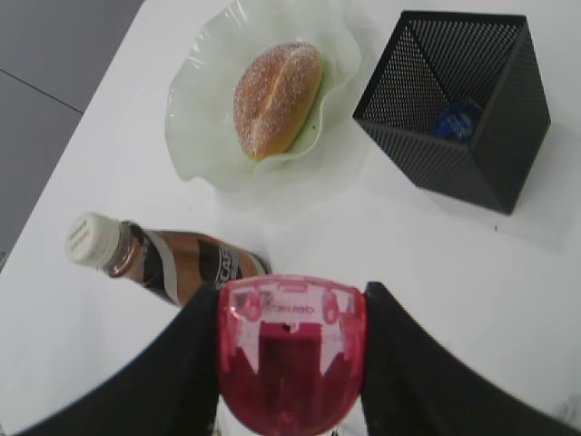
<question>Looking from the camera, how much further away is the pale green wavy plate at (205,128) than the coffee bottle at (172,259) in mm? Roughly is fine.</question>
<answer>157 millimetres</answer>
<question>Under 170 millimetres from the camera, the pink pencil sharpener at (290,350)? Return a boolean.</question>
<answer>True</answer>
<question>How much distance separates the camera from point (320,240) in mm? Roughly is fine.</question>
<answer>375 millimetres</answer>
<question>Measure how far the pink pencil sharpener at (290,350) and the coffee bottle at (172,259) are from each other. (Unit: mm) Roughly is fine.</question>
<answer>229 millimetres</answer>
